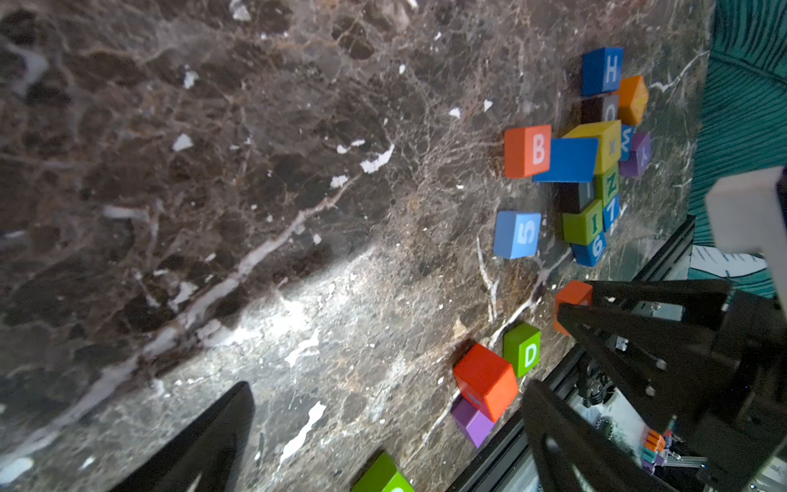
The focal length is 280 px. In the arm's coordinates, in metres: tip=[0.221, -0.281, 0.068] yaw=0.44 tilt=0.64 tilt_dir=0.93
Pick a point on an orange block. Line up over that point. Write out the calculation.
Orange block: pixel (485, 376)
Where the gripper would land: (329, 330)
Gap right in the image: about 0.099 m
Gap up in the image: about -0.051 m
Image right, in the arm's axes = (cos(yaw), sin(yaw)) = (cos(0.44), sin(0.44)) = (0.905, 0.426)
Image up, in the arm's axes = (-sin(yaw), cos(yaw)) = (-0.426, 0.905)
Move = gap right * image right + gap up * image up = 0.099 * (0.905, 0.426) + (-0.051) * (-0.426, 0.905) = (0.111, -0.004) m
Goal = tip + move = (0.221, -0.281) + (0.111, -0.004) = (0.332, -0.285) m
Length of the move = sqrt(0.111^2 + (-0.004)^2) = 0.111 m
Lined up before the move (within 0.02 m)? 0.111 >= 0.02, so no
